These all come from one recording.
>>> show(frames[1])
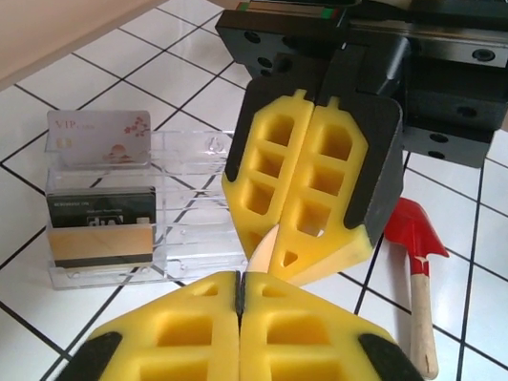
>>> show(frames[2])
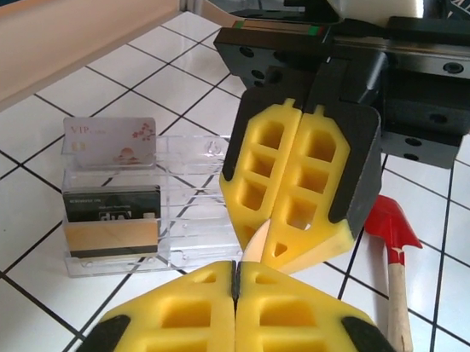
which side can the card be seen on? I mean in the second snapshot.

Left

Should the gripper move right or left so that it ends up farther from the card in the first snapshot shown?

Right

